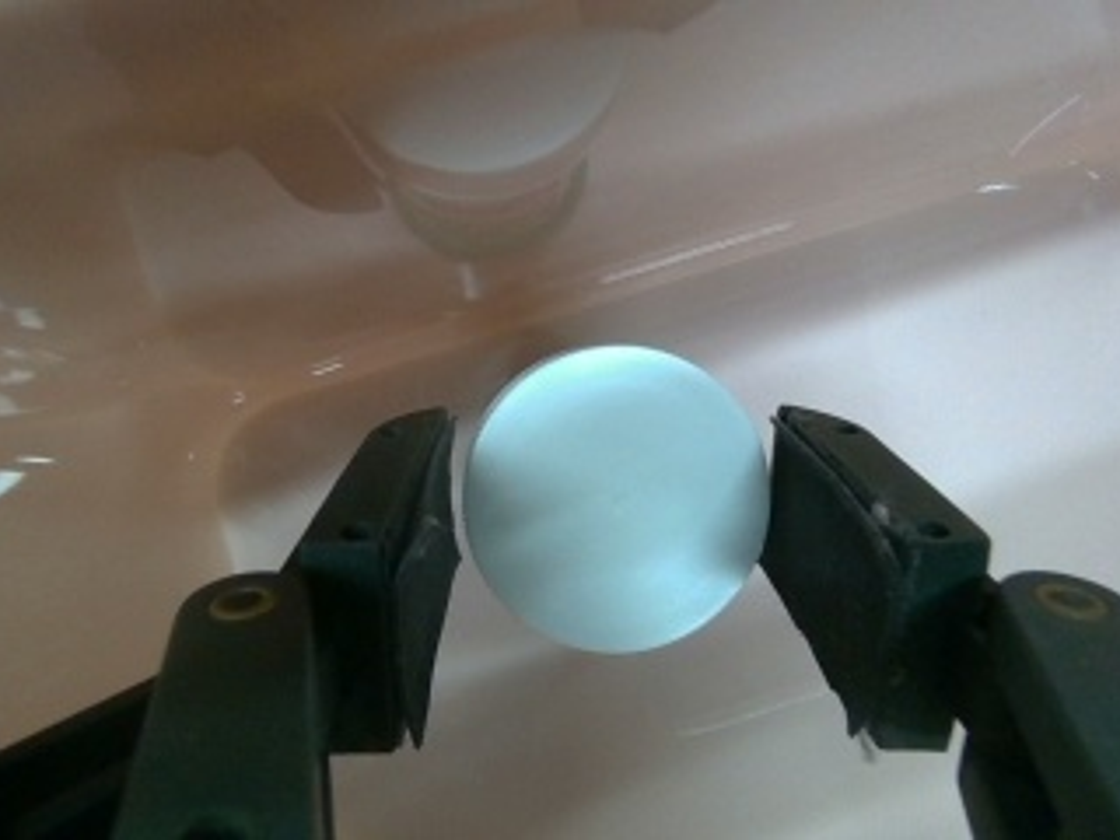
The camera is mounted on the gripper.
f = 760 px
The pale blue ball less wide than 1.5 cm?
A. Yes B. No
B. No
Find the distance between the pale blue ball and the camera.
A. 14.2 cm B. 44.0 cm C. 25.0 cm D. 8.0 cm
D. 8.0 cm
